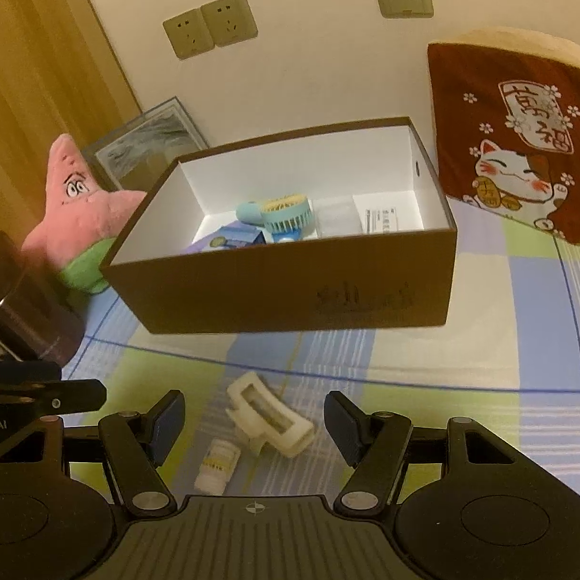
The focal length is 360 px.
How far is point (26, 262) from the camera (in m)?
0.391
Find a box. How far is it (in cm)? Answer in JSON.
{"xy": [378, 278], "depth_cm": 28.4}
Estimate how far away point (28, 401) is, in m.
0.139
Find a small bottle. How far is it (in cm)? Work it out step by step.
Location: (222, 457)
Edge pixels: (202, 461), (232, 474)
Span in the image = √((232 − 202)² + (474 − 461)²) = 33 px
Physical span ≈ 2.7 cm
Depth = focal length × physical span ÷ span in the image = 360 × 2.7 ÷ 33 = 29.5 cm
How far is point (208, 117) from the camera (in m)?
0.638
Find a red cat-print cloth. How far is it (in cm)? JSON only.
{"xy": [521, 123], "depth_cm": 27.2}
